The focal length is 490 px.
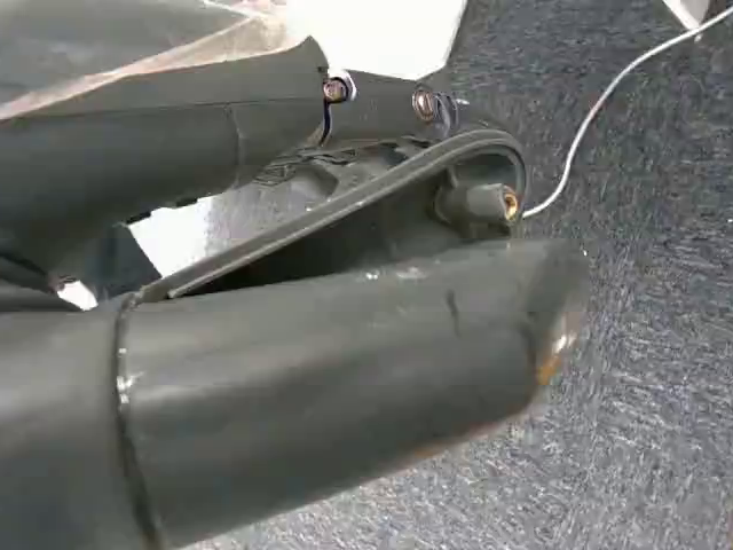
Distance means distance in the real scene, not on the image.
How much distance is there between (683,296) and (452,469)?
379 mm

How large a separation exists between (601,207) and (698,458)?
331 mm

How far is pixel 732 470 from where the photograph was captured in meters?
0.47

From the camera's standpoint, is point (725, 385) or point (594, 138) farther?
point (594, 138)

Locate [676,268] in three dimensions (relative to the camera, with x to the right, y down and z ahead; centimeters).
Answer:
(37.4, -0.8, 56.7)

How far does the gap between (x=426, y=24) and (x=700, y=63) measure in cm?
52.5

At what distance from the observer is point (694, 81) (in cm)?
63.1

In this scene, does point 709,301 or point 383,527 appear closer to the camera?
point 709,301

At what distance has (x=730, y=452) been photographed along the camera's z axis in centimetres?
47.6

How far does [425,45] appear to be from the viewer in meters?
1.00

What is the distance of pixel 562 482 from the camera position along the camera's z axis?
0.58 metres

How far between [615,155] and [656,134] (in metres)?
0.06

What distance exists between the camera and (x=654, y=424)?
1.740 ft

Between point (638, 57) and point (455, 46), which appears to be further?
point (455, 46)

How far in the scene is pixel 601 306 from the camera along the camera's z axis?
0.61 m

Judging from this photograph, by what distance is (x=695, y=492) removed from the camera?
1.592 ft

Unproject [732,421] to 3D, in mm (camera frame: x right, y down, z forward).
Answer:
(381, 152, 483)

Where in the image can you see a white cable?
[612, 86]
